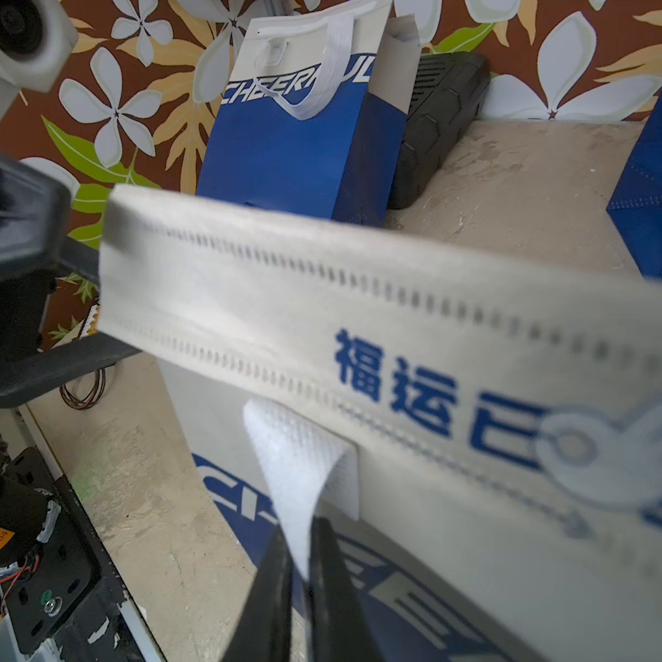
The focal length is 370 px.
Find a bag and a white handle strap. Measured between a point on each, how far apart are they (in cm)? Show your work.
Bag: pixel (305, 139), depth ≈ 36.6 cm
White handle strap: pixel (309, 106), depth ≈ 35.8 cm
Offset across the image ≈ 2.5 cm
Depth offset = 36.6 - 35.8 = 0.8 cm
Distance = √(offset across the image² + depth offset²) = √(2.5² + 0.8²) = 2.6 cm
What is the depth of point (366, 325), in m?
0.069
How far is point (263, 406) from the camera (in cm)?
8.9
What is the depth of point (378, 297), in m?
0.064
